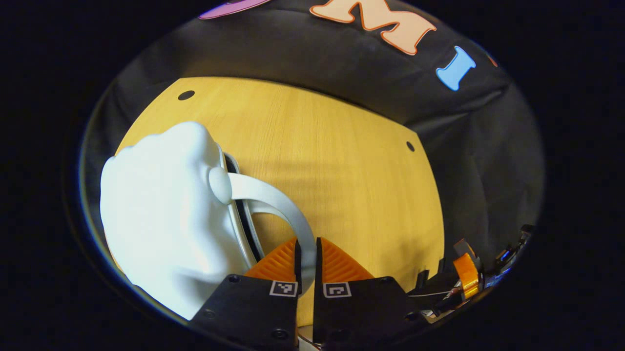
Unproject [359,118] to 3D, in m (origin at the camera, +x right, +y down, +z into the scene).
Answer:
(0.179, -0.255, 0.527)

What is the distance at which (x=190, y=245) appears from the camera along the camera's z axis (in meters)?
0.079

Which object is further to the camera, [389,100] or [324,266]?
[389,100]

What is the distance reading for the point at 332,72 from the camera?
1.281ft

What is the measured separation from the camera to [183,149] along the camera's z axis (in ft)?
0.318

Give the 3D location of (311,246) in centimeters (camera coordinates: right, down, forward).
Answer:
(0.0, 6.4, 11.8)

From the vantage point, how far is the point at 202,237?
8.6 centimetres

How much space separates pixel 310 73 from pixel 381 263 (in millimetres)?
670

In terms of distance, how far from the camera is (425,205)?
18.77 inches

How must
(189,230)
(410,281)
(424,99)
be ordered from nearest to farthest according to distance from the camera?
(189,230) < (410,281) < (424,99)

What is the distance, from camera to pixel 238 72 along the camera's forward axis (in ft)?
1.225

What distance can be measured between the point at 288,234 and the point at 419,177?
558mm

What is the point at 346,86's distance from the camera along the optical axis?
0.445m

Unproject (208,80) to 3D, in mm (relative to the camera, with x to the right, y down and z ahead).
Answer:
(-374, -403, 360)

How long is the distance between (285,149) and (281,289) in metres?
0.333

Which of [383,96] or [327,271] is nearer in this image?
[327,271]

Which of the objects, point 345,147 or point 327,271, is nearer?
point 327,271

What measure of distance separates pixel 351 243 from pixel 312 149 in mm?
273

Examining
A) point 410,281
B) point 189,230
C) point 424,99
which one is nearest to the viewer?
point 189,230

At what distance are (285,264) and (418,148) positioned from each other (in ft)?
2.633

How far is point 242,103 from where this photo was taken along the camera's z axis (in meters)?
0.368

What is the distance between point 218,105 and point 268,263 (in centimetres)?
45.3

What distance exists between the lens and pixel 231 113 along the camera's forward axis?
34.1cm
